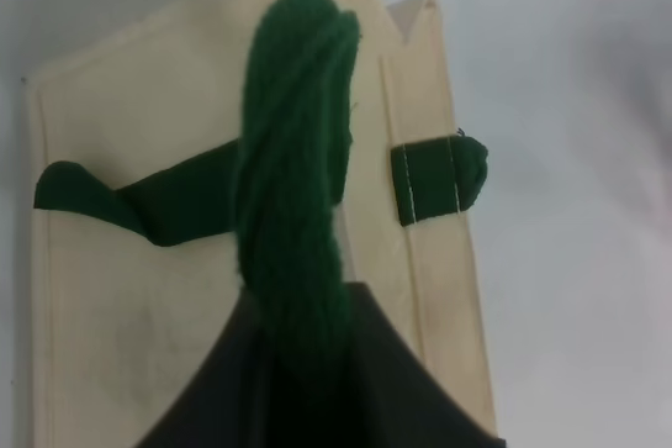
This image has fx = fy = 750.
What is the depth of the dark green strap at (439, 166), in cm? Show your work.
True span ≈ 4.7 cm
Edge pixels: (435, 140), (448, 213)
Span in pixels = √((448 - 435)² + (213 - 140)²) = 74 px
Depth = focal length × true span / span in pixels = 750 × 4.7 / 74 = 47.6 cm
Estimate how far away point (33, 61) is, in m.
0.489
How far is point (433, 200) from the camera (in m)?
0.478
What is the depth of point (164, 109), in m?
0.467
